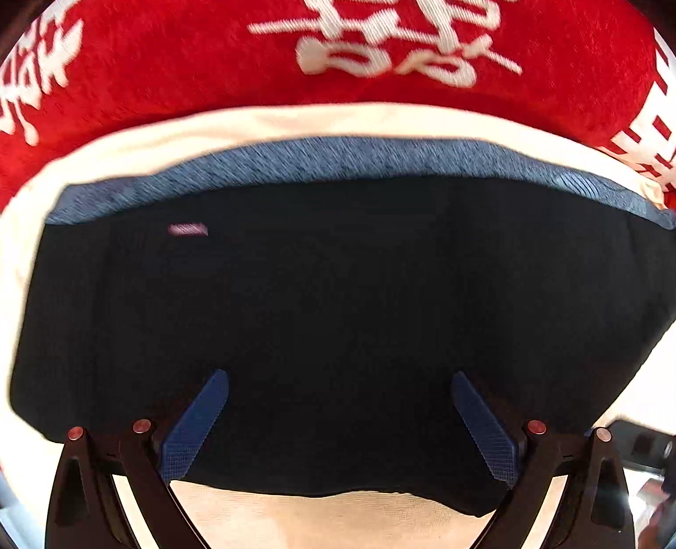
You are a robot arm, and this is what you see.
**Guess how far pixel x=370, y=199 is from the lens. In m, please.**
It's roughly 0.149 meters from the lens.

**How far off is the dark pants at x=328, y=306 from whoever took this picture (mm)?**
The camera is 130 millimeters from the dark pants at x=328, y=306.

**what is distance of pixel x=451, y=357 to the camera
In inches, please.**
Roughly 4.8 inches.

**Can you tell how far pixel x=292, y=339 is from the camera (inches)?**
Approximately 5.0 inches.

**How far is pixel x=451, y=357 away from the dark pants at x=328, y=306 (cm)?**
Somewhere around 6.6 centimeters.

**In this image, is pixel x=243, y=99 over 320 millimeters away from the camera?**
nope

